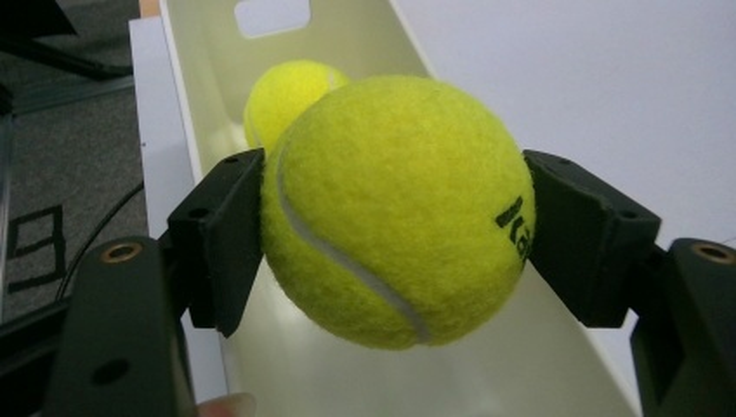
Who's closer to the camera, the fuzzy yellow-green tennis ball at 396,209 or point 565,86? The fuzzy yellow-green tennis ball at 396,209
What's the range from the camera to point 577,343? 11.4 centimeters
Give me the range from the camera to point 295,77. 18.9 centimeters
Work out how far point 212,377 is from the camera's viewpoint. 19.7 centimeters
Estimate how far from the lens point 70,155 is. 103.6 centimeters
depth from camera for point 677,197 23.2 centimeters
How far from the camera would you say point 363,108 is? 6.6 centimeters
